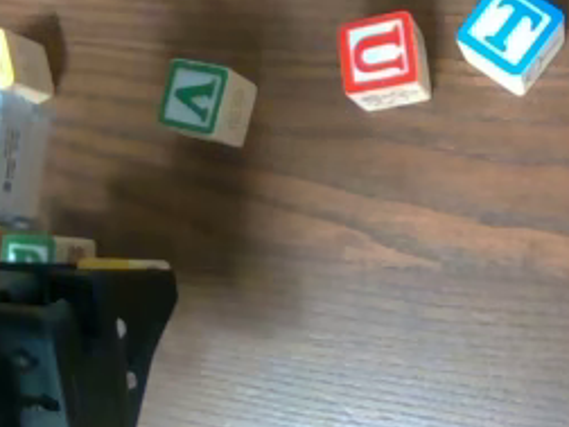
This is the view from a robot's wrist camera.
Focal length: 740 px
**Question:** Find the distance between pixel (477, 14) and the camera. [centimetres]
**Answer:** It's roughly 27.4 centimetres from the lens.

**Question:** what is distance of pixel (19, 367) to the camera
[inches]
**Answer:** That's 9.0 inches.

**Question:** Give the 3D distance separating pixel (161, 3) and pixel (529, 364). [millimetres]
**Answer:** Best guess: 239 millimetres.

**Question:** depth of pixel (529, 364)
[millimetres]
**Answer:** 285 millimetres or so.

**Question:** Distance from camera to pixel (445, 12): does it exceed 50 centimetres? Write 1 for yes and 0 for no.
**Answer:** 0

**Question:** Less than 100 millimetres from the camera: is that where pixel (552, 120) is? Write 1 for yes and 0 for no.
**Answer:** 0

